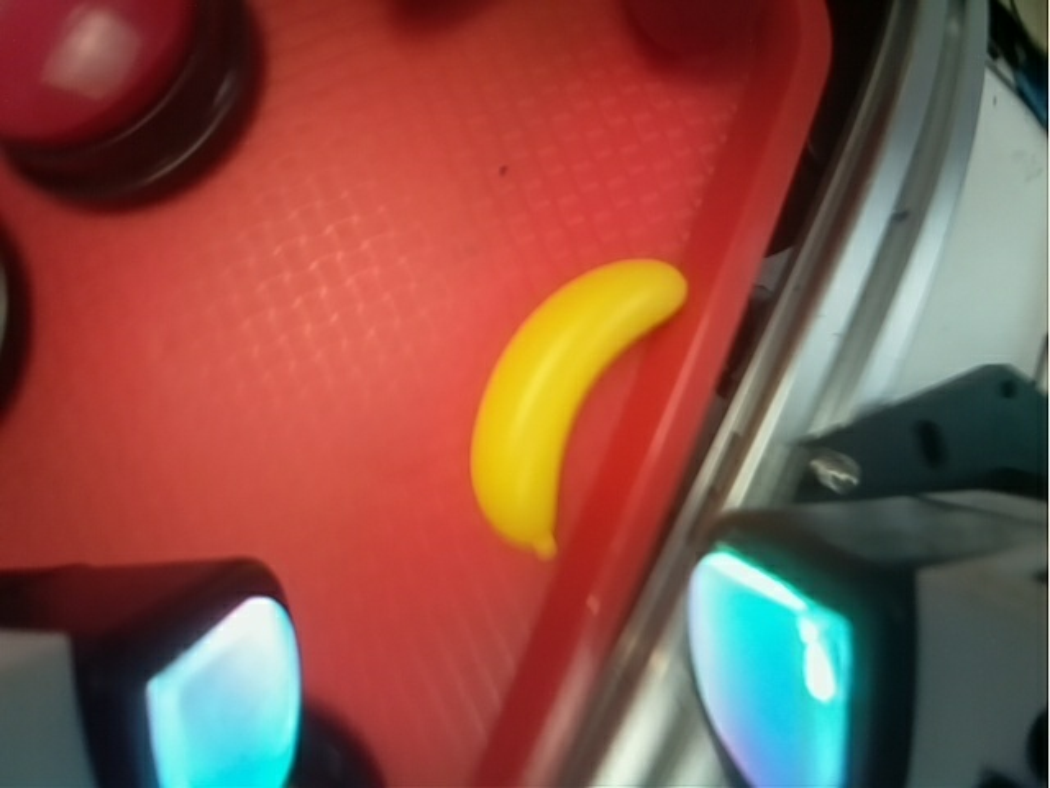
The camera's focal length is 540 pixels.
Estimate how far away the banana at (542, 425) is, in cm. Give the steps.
Actual size ≈ 8.2 cm
Opposite edges: (492, 524), (627, 260)
Size in the image = sqrt((627 - 492)^2 + (524 - 260)^2) = 297 px
Distance from the camera = focal length * actual size / size in the image = 540 * 8.2 / 297 = 14.9 cm
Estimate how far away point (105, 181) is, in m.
0.15
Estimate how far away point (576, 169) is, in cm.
16.6
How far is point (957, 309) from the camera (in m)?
0.17
